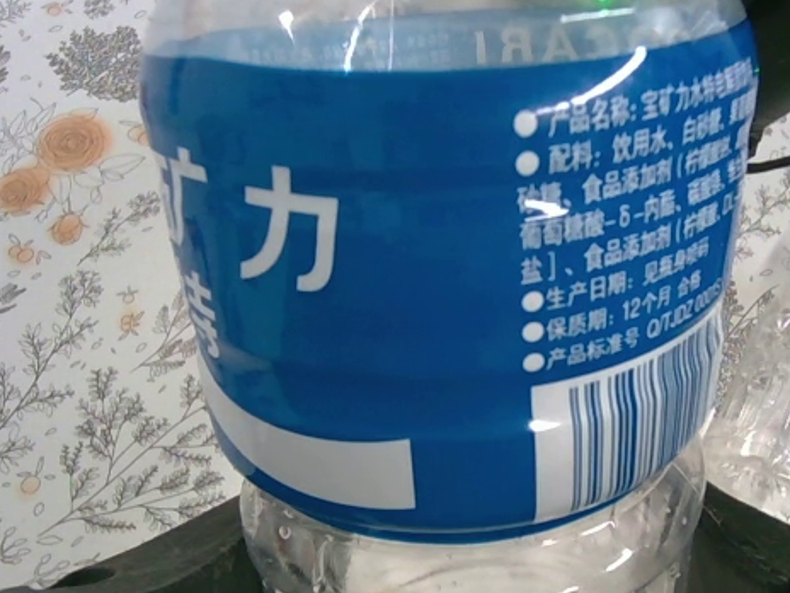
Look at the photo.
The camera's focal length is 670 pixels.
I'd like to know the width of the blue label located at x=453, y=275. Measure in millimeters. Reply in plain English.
I'd estimate 58mm.
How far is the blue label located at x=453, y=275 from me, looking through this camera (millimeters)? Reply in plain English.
That's 55mm.
